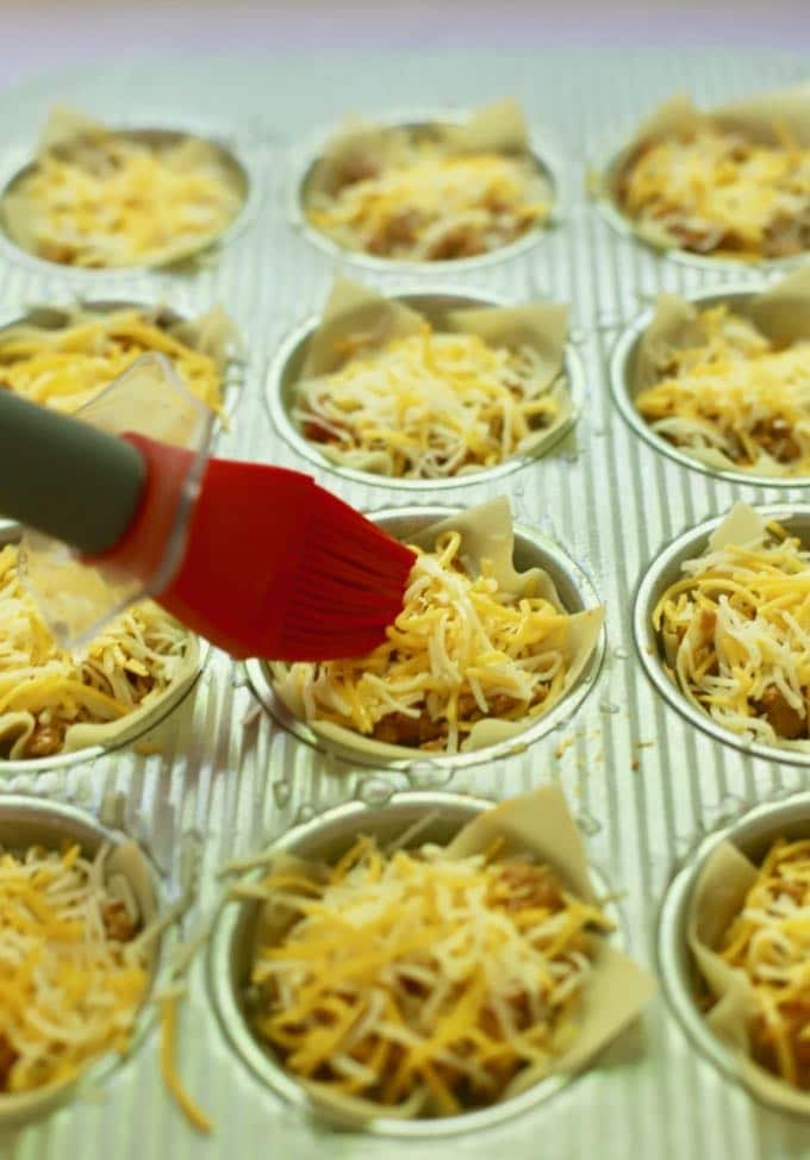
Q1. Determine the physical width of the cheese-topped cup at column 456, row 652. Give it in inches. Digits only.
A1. 2.4

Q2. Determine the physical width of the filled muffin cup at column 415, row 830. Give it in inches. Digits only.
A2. 2.9

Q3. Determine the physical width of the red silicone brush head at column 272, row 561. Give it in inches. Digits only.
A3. 1.3

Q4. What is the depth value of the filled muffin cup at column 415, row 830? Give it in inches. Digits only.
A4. 14.6

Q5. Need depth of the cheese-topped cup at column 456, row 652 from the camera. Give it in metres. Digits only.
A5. 0.385

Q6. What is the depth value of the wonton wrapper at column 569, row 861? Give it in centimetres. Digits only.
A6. 36.0

